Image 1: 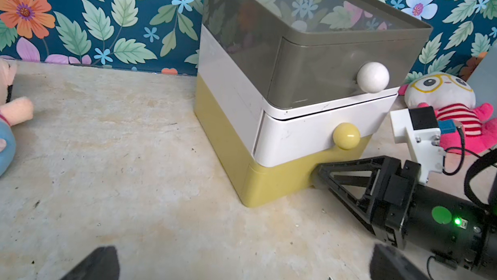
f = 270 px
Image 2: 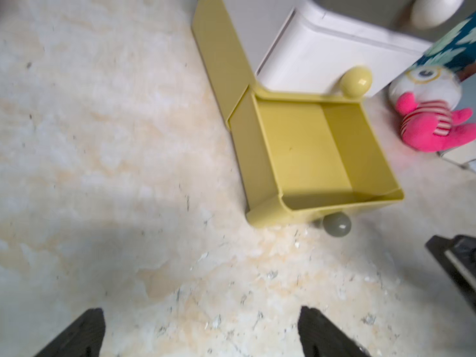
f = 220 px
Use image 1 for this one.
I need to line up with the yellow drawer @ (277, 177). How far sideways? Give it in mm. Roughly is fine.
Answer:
Right: 31 mm.
